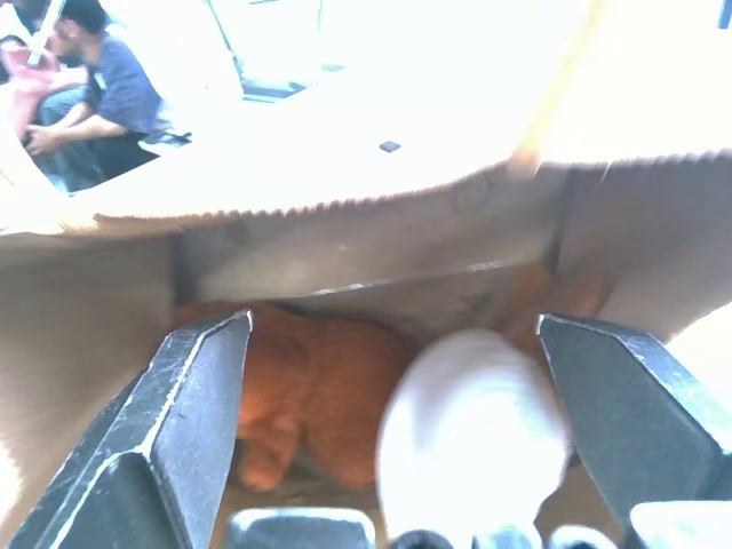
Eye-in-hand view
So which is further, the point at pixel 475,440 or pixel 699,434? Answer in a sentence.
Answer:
The more distant is the point at pixel 475,440.
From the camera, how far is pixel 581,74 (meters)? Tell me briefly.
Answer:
Around 0.09 m.
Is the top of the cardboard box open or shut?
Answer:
The top of the box is open.
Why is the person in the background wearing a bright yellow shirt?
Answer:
The shirt is dark blue, not yellow.
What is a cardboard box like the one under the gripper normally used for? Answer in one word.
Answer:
Storage
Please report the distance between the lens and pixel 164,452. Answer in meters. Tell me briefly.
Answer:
Estimated at 0.06 m.
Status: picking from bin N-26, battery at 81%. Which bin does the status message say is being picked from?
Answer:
It is picking from bin N-26.
